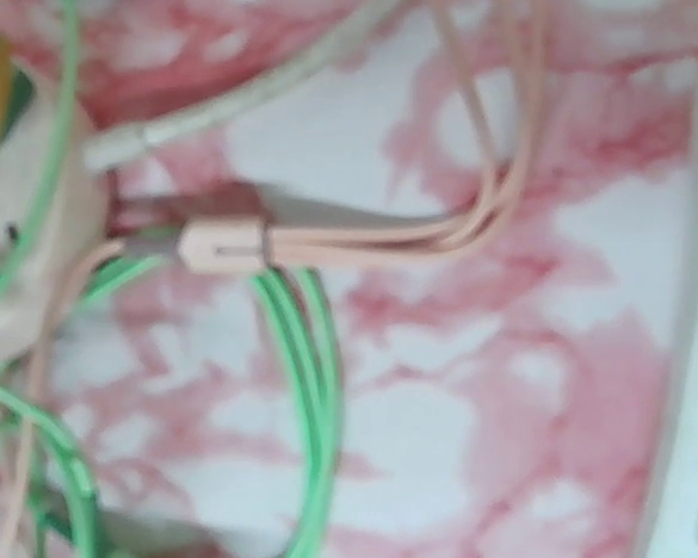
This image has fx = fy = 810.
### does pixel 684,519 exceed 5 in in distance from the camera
yes

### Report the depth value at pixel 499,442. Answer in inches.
It's roughly 8.1 in from the lens.

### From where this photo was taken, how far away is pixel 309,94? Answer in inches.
The camera is 8.6 in from pixel 309,94.

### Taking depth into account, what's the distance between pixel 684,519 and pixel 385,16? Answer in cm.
Roughly 15.2 cm.

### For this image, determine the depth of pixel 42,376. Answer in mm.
Estimated at 224 mm.

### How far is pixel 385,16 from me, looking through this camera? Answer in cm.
Looks like 21.3 cm.

